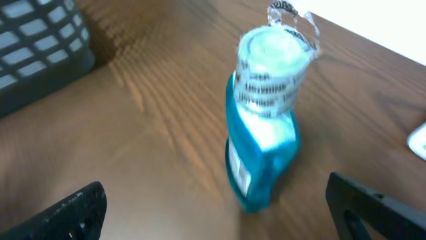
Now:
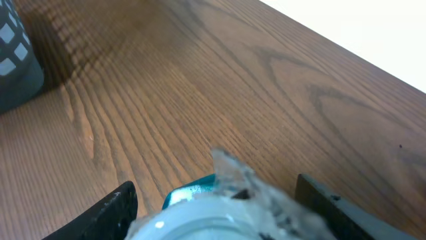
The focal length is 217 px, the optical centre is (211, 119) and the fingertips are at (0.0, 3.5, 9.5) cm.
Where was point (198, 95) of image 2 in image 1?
[219, 62]
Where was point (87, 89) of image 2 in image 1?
[130, 64]
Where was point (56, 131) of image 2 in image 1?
[112, 93]
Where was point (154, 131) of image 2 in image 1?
[187, 90]
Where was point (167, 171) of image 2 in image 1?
[201, 116]
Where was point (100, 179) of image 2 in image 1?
[152, 124]
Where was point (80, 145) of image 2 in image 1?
[133, 102]
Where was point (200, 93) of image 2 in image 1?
[220, 61]
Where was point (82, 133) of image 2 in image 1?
[132, 93]
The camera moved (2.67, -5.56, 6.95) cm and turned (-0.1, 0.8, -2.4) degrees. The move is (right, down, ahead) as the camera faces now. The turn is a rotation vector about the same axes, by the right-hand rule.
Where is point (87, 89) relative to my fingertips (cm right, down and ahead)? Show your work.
Same point in image 1: (130, 64)
Lens distortion: small
With the camera's turn undone = (130, 64) rotated by (0.1, -0.8, 2.4) degrees = (129, 60)
Parallax in x = 129 − 87 = 42 px
Pixels from centre = 129 − 211 = -82 px
Depth = (focal length × move right − pixels from centre × move ahead) / parallax = (217 × 2.67 − (-82) × 6.95) / 42 = (579.39 − (-569.9)) / 42 = 1149.29 / 42 = 27.4 cm
Right of the camera ≈ -15.8 cm
Down from the camera ≈ -3.7 cm
Offset = (right, down, depth) − fingertips = (-15.8, -3.7, 27.4) − (0.0, 3.5, 9.5) = (-15.8, -7.2, 17.9) cm
Between the fingers? no
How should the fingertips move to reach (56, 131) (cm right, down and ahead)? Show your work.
Same point in image 1: (112, 93)
Lens distortion: small
With the camera's turn undone = (112, 93) rotated by (0.1, -0.8, 2.4) degrees = (109, 88)
Parallax in x = 109 − 56 = 53 px
Pixels from centre = 109 − 211 = -102 px
Depth = (focal length × move right − pixels from centre × move ahead) / parallax = (217 × 2.67 − (-102) × 6.95) / 53 = (579.39 − (-708.9)) / 53 = 1288.29 / 53 = 24.3 cm
Right of the camera ≈ -17.6 cm
Down from the camera ≈ 1.4 cm
Offset = (right, down, depth) − fingertips = (-17.6, 1.4, 24.3) − (0.0, 3.5, 9.5) = (-17.6, -2.1, 14.8) cm
Between the fingers? no
